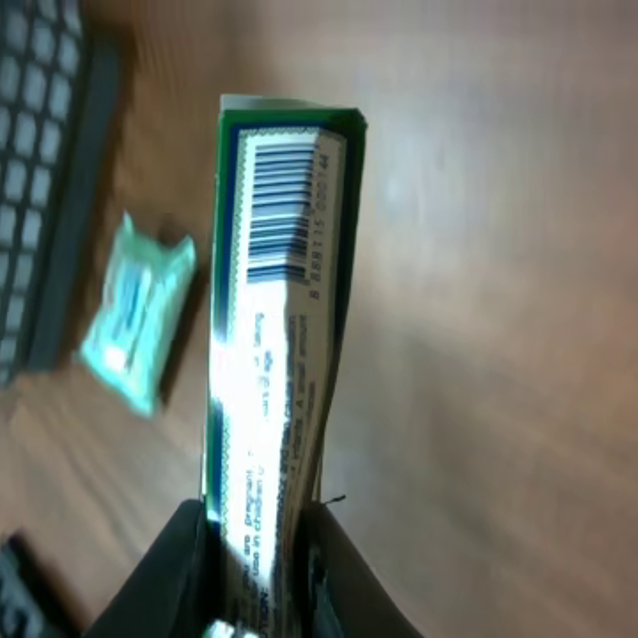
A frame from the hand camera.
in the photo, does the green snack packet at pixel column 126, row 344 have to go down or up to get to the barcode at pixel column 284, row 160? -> up
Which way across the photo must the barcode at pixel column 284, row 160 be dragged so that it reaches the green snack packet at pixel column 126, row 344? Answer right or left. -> left
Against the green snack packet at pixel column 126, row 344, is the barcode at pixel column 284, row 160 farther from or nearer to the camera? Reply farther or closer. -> closer
